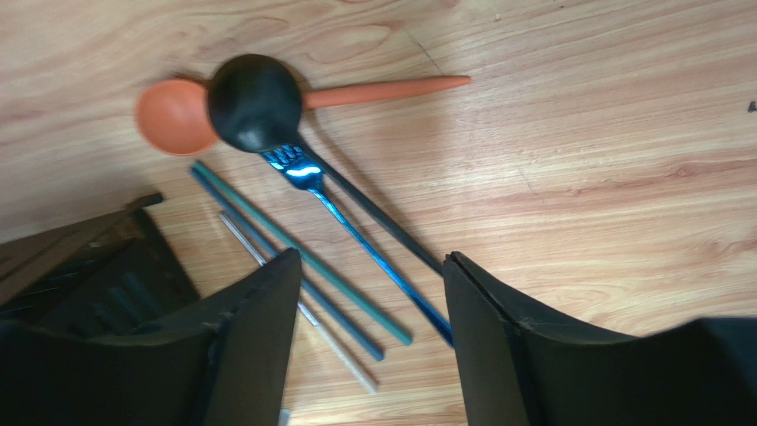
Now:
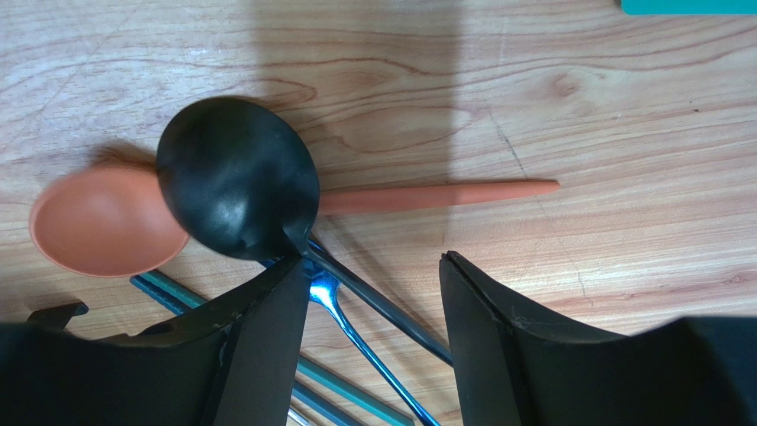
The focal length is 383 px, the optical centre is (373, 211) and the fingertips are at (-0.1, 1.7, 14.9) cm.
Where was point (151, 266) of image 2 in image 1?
[200, 149]
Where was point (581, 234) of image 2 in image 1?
[507, 125]
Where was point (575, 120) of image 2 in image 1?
[467, 24]
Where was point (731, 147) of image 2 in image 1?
[609, 35]
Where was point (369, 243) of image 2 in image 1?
[339, 138]
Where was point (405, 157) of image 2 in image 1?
[352, 64]
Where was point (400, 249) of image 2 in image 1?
[362, 143]
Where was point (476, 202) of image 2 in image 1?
[410, 96]
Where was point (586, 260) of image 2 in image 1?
[520, 151]
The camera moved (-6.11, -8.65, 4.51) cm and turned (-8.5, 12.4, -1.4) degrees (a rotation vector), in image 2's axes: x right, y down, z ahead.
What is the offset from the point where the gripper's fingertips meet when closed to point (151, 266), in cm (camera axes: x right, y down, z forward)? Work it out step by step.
In image 1: (200, 149)
Lens distortion: small
Corrected for the turn = (200, 149) rotated by (8.5, -12.4, 1.4) degrees = (80, 69)
Parallax in y = 69 - 266 = -197 px
Pixels from centre = 69 - 211 = -142 px
Depth = (focal length · move down - pixels from centre · move ahead) / parallax = (383 · (-8.65) - (-142) · 4.51) / (-197) = (-3312.95 - (-640.42)) / (-197) = -2672.53 / (-197) = 13.6 cm
Right of the camera = (x - centre x) · depth / focal length = (151 - 373) · 13.6 / 383 = -7.9 cm
Down from the camera = (y - centre y) · depth / focal length = (266 - 211) · 13.6 / 383 = 2.0 cm
Offset = (right, down, depth) - fingertips = (-7.9, 2.0, 13.6) - (-0.1, 1.7, 14.9) = (-7.8, 0.3, -1.3) cm
Would closing now pinch that exact spot? no
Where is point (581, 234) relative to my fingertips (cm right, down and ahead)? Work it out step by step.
In image 1: (507, 125)
Lens distortion: small
Corrected for the turn = (507, 125) rotated by (8.5, -12.4, 1.4) degrees = (426, 71)
Parallax in y = 71 - 234 = -163 px
Pixels from centre = 71 - 211 = -140 px
Depth = (focal length · move down - pixels from centre · move ahead) / parallax = (383 · (-8.65) - (-140) · 4.51) / (-163) = (-3312.95 - (-631.4)) / (-163) = -2681.55 / (-163) = 16.5 cm
Right of the camera = (x - centre x) · depth / focal length = (581 - 373) · 16.5 / 383 = 9.0 cm
Down from the camera = (y - centre y) · depth / focal length = (234 - 211) · 16.5 / 383 = 1.0 cm
Offset = (right, down, depth) - fingertips = (9.0, 1.0, 16.5) - (-0.1, 1.7, 14.9) = (9.1, -0.7, 1.6) cm
Would closing now pinch that exact spot? no
